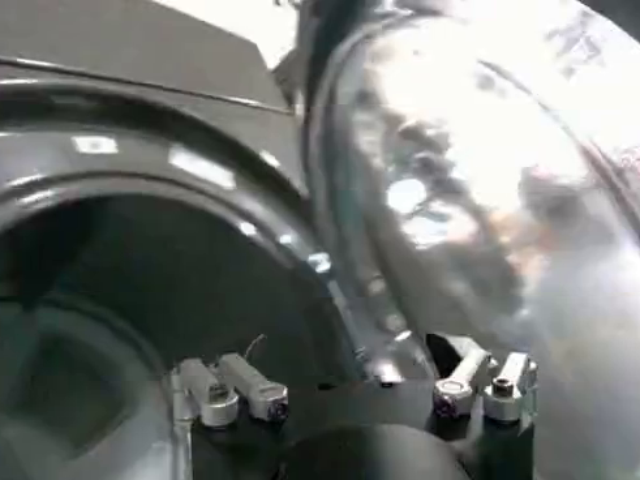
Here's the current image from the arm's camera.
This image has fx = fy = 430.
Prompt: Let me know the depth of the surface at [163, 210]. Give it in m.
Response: 0.442 meters, roughly.

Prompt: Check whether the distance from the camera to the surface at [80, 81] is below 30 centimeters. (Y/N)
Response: N

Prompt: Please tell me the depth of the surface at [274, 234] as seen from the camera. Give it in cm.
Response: Approximately 53.1 centimeters.

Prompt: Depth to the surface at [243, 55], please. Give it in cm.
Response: Depth: 63.4 centimeters.

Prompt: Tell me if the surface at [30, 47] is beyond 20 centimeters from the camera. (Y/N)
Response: Y

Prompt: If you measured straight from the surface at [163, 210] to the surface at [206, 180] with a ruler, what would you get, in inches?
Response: approx 2.6 inches

